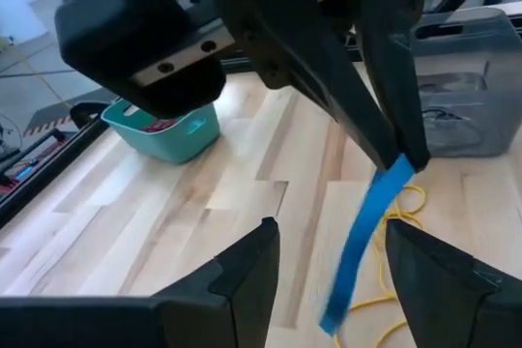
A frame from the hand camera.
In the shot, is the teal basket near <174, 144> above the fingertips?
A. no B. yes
B. yes
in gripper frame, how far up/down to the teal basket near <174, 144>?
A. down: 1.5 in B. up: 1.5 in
A. down: 1.5 in
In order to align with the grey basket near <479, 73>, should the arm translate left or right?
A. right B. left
A. right
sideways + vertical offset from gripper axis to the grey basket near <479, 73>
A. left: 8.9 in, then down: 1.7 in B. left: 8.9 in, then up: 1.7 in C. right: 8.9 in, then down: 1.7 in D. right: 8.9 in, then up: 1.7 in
D. right: 8.9 in, then up: 1.7 in
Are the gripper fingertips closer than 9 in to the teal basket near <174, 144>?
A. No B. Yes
A. No
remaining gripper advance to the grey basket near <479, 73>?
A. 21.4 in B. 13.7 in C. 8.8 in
B. 13.7 in
